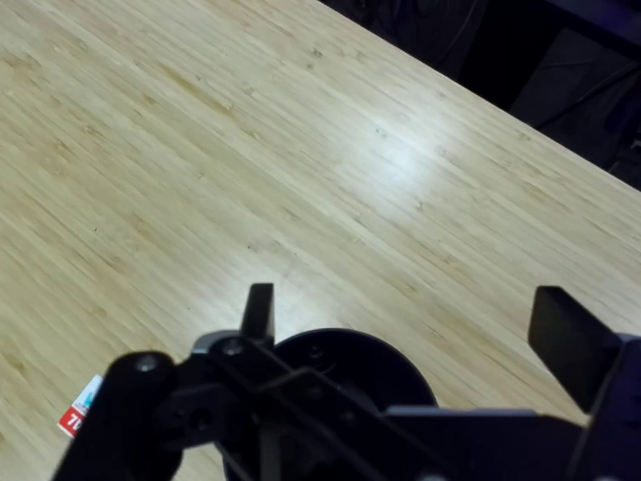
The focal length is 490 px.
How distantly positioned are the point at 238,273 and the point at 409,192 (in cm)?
13.8

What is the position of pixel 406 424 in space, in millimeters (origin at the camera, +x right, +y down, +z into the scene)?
(15, 33, 88)

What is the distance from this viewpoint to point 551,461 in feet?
0.276

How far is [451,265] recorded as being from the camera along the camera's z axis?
34.4cm

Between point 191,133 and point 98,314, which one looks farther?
point 191,133

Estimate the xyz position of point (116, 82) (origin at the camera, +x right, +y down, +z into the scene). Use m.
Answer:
(-0.165, -0.128, 0.395)

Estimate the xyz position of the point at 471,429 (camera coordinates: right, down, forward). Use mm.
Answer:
(28, 35, 91)

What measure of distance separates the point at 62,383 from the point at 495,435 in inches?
12.14

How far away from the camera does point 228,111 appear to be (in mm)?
385

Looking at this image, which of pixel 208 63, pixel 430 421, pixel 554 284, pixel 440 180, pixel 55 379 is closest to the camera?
pixel 430 421

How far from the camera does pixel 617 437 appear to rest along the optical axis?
0.079 m

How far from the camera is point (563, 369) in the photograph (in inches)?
5.61

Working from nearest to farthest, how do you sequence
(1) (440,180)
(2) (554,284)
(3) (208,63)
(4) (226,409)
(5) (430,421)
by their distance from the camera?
(5) (430,421) → (4) (226,409) → (2) (554,284) → (1) (440,180) → (3) (208,63)

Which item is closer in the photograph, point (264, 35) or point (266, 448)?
point (266, 448)

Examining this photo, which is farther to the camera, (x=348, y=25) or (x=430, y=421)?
(x=348, y=25)

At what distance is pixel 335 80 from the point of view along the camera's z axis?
39.5cm

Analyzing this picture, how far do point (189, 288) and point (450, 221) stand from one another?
19.1 cm

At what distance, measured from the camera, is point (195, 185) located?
0.364 m

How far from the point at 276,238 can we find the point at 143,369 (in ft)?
0.817

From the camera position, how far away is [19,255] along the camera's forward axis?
0.346 meters

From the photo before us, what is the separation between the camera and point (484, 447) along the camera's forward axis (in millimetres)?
87

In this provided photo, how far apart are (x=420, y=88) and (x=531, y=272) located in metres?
0.166

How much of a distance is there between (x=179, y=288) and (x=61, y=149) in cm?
15.0
